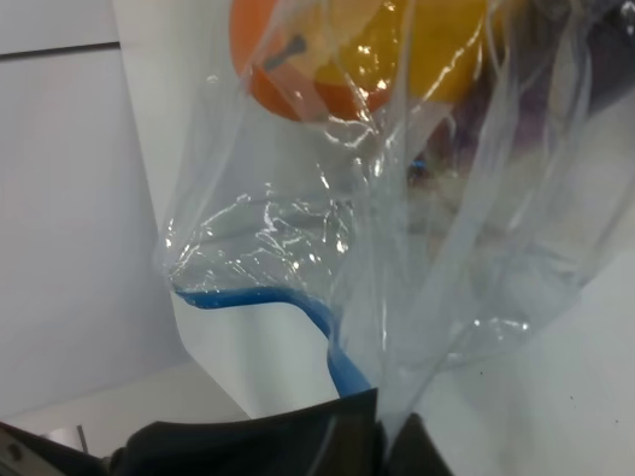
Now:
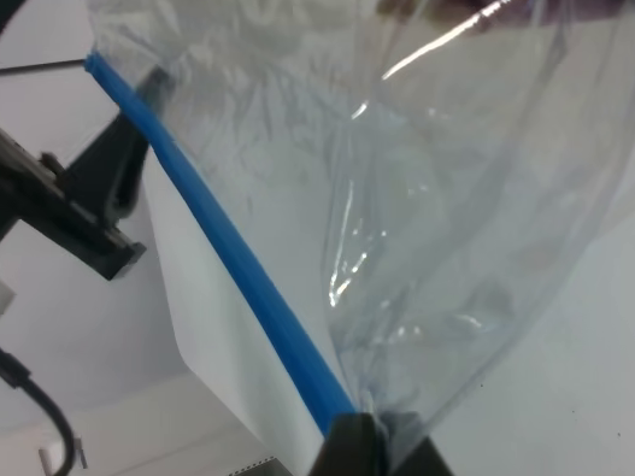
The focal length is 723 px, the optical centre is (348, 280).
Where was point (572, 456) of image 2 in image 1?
[571, 443]
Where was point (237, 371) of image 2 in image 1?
[239, 359]
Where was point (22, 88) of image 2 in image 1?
[26, 74]
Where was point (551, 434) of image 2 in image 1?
[549, 421]
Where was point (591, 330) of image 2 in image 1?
[590, 318]
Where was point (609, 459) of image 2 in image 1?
[606, 447]
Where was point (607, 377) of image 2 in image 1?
[606, 365]
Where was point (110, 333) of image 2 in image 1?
[112, 320]
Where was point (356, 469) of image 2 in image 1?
on the gripper
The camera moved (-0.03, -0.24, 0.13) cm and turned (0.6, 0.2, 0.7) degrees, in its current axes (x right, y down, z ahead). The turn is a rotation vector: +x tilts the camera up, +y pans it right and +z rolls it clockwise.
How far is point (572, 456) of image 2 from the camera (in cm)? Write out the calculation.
In image 1: (571, 443)
Lens distortion: small
Without the rotation = (571, 443) rotated by (-0.6, -0.2, -0.7) degrees = (571, 448)
Disparity in y = 448 - 456 = -8 px, too small to triangulate
Estimated depth ≈ 28.0 cm
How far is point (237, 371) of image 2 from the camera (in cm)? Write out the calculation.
In image 1: (239, 359)
Lens distortion: small
Without the rotation = (239, 359) rotated by (-0.6, -0.2, -0.7) degrees = (237, 368)
Disparity in y = 368 - 371 = -3 px, too small to triangulate
Estimated depth ≈ 60.3 cm
